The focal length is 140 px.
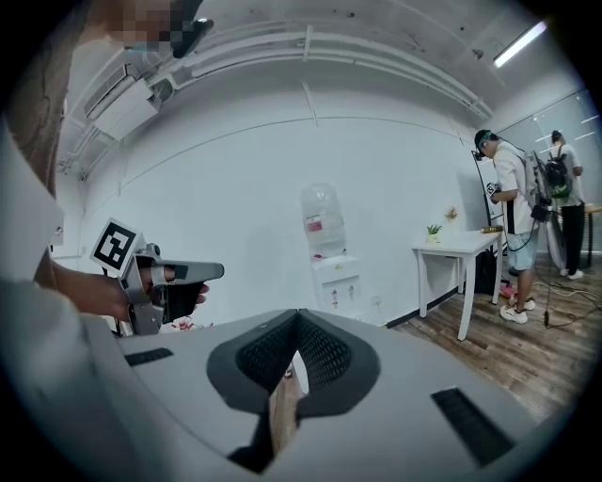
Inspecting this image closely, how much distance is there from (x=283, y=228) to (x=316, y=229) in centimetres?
32.5

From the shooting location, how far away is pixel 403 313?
1172 millimetres

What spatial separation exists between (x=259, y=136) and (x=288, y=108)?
0.459 metres

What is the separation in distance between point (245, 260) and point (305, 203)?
2.159 feet

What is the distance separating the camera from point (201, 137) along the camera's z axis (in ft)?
3.630

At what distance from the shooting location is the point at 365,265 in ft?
3.784

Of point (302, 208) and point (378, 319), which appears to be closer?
point (302, 208)

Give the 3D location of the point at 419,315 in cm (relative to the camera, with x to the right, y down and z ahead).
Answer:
(127.4, 83.2, 114.7)

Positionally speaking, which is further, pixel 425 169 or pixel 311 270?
pixel 425 169

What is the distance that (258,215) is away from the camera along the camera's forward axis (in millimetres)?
1119

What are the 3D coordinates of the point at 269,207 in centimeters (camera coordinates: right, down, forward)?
(-26.4, -25.4, 112.5)

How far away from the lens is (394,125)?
121.5 centimetres

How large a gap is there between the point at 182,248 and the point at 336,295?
4.443 feet

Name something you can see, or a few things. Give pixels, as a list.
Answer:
- white table [460,248]
- water dispenser [332,274]

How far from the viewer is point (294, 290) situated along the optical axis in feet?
3.674

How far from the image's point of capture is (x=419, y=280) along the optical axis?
1167mm

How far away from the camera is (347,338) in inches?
2.54
